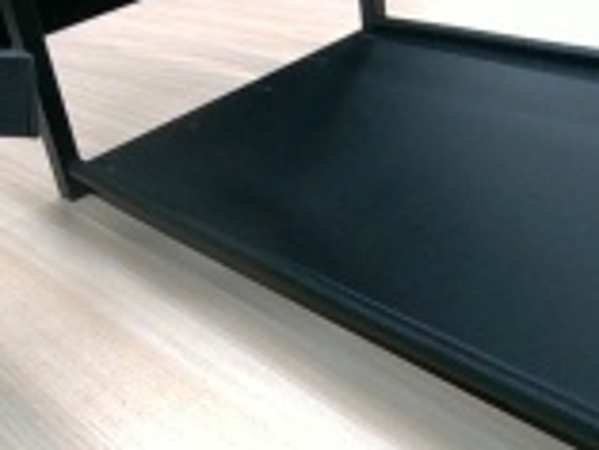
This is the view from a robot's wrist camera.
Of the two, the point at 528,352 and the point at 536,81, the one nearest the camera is the point at 528,352.
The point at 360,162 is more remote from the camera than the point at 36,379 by 8.6cm.
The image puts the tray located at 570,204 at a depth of 31.3cm.
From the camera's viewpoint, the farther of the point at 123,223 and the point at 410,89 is the point at 410,89.
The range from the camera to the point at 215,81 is 48.8cm.
